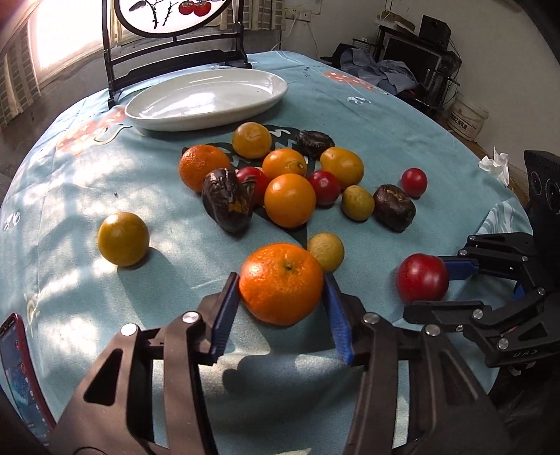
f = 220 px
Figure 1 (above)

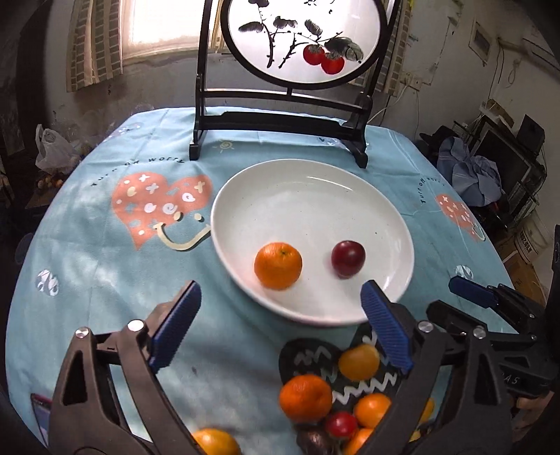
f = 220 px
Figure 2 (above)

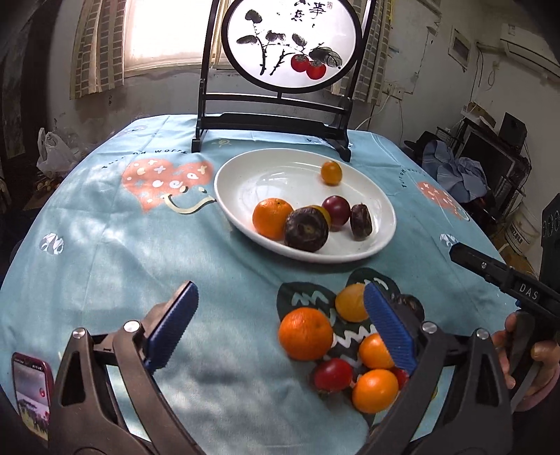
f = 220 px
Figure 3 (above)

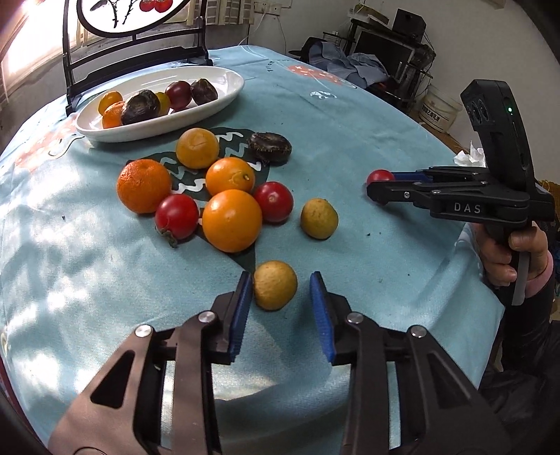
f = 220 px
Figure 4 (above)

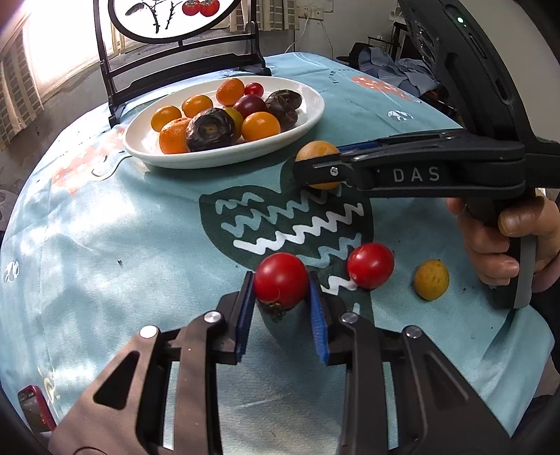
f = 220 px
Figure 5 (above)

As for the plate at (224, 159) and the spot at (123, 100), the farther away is the spot at (123, 100).
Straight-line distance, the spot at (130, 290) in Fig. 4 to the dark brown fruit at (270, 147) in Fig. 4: 16.1 cm.
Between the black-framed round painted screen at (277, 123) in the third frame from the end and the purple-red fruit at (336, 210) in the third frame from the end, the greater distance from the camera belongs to the black-framed round painted screen.
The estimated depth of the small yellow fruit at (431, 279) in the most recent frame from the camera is 10.9 cm.
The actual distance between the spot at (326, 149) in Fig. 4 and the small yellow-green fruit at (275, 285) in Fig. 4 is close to 17.6 cm.
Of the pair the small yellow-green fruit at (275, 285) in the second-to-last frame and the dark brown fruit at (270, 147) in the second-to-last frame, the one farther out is the dark brown fruit.
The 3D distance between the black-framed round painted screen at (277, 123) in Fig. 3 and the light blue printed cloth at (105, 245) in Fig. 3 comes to 42.9 cm.
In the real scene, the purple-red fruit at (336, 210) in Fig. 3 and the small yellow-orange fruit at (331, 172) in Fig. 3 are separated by 11.5 cm, point to point.
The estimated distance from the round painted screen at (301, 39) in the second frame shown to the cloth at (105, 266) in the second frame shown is 46.2 cm.
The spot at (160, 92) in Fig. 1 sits 29.4 cm from the camera.
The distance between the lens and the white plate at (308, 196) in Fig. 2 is 31.8 cm.
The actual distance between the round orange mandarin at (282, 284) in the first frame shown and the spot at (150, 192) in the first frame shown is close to 15.1 cm.
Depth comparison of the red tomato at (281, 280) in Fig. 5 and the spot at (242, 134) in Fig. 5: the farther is the spot at (242, 134) in Fig. 5.
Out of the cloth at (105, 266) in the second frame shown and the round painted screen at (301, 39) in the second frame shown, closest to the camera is the cloth.
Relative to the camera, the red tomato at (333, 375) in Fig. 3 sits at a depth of 12.5 cm.
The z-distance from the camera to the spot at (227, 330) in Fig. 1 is 8.4 cm.
